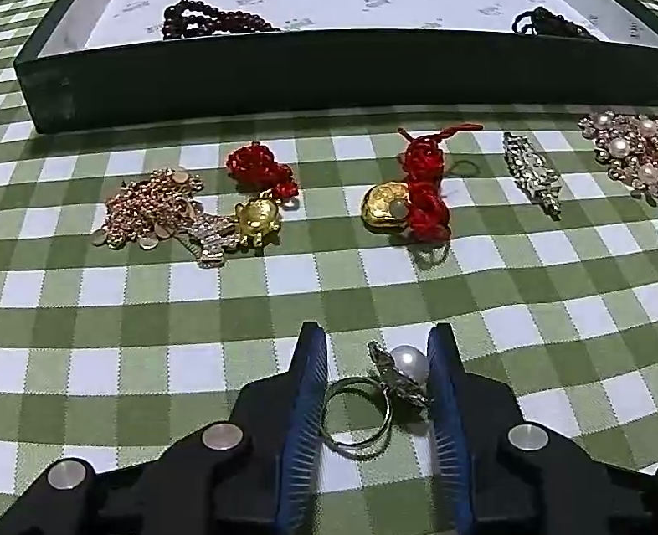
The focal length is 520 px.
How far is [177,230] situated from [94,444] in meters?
0.072

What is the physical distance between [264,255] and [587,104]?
0.579 ft

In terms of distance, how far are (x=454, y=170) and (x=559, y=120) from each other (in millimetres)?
71

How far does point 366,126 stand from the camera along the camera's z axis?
198 millimetres

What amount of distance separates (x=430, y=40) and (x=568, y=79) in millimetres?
74

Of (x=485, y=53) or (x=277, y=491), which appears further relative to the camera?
(x=485, y=53)

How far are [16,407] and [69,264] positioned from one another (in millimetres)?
50

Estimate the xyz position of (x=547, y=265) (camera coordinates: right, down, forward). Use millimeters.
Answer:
(69, 0, 155)

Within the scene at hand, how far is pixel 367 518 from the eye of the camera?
106mm

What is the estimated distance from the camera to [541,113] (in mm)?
212

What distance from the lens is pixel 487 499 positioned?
68mm

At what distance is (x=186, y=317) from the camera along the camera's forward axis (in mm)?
139

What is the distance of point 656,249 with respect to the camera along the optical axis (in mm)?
160

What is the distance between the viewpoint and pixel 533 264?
0.154 metres

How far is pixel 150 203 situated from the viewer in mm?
161

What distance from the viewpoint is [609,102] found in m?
0.220

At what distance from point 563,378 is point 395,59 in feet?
0.437

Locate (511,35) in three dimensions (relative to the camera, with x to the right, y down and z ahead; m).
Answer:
(0.073, -0.093, 0.184)

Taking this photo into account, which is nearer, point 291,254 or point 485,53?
point 291,254

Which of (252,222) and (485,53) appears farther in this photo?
(485,53)

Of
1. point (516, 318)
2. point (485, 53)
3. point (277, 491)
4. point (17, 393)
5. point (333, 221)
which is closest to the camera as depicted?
point (277, 491)

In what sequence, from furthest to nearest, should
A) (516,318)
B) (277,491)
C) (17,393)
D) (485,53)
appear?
(485,53), (516,318), (17,393), (277,491)

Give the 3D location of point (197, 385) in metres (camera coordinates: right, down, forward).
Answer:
(-0.034, 0.030, 0.126)
